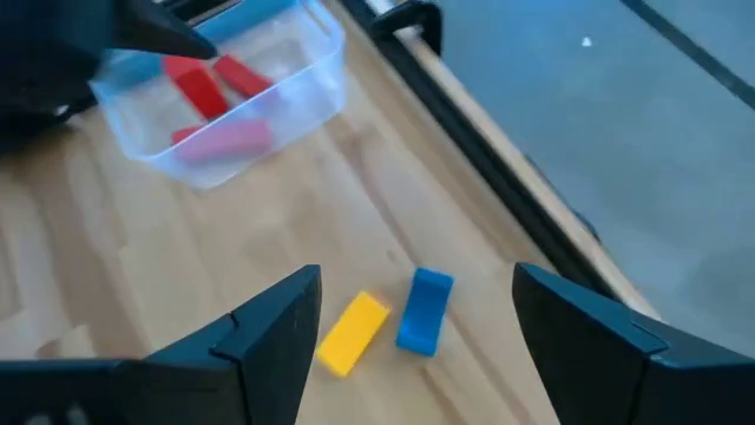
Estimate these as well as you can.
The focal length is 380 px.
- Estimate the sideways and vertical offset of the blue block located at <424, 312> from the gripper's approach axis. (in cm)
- It's 2.0 cm right and 12.5 cm down.
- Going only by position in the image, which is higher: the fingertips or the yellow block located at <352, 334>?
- The fingertips are higher in the image.
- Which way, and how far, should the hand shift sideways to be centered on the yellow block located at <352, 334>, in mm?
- Just about 37 mm left.
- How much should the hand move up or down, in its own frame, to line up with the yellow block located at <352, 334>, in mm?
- The gripper should go 137 mm down.
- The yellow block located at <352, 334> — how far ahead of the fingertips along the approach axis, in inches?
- Approximately 5.9 in.
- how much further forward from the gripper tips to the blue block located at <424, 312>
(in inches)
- 6.4 in.
